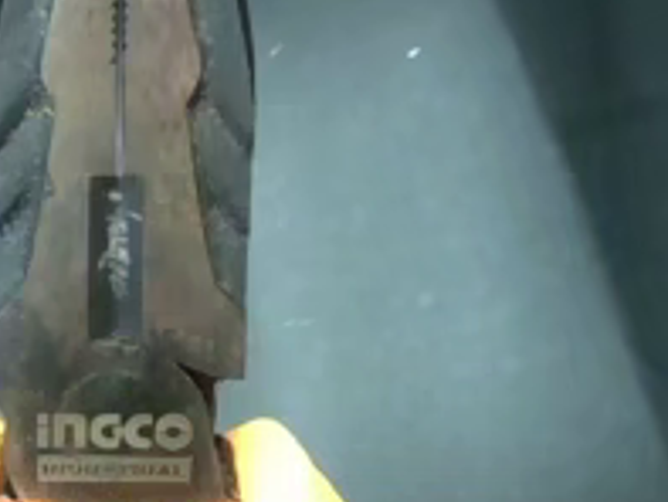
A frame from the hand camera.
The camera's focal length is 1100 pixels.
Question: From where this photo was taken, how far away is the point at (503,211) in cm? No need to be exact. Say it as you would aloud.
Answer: eighteen centimetres

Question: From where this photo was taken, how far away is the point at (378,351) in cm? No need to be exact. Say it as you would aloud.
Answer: seventeen centimetres

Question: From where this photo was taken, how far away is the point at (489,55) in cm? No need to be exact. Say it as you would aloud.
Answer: eighteen centimetres

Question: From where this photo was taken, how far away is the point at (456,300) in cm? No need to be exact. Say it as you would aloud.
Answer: eighteen centimetres

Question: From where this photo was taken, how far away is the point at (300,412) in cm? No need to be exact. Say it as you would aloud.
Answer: seventeen centimetres

